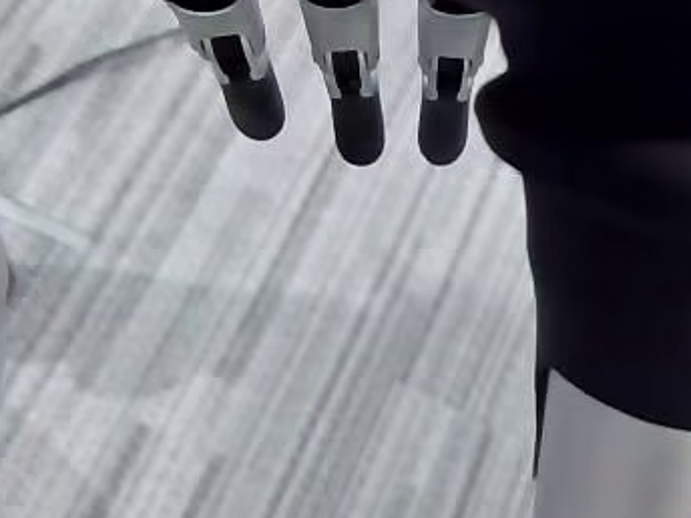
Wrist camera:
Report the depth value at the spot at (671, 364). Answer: 6.0 centimetres.
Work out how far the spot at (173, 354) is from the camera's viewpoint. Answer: 60.5 centimetres.
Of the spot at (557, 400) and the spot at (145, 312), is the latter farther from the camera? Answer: Yes.
